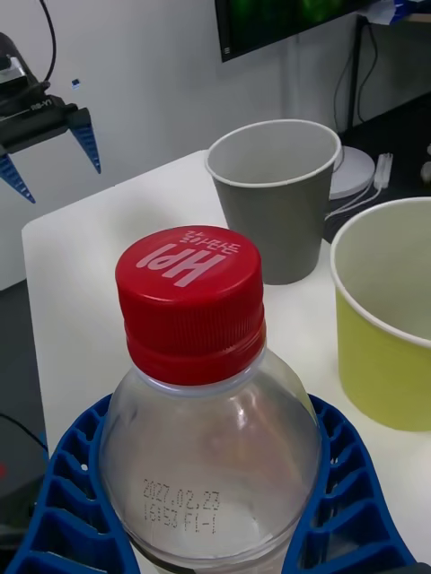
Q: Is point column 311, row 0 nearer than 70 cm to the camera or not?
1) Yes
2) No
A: 2
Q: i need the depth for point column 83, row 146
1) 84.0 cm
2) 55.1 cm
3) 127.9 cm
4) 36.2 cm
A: 2
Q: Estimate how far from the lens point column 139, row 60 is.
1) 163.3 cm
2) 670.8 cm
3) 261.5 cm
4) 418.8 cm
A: 1
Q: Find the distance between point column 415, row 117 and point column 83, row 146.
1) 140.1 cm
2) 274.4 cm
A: 2
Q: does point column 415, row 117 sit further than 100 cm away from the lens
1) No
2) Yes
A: 2
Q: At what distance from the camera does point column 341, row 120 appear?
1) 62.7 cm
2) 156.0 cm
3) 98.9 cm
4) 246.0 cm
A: 4
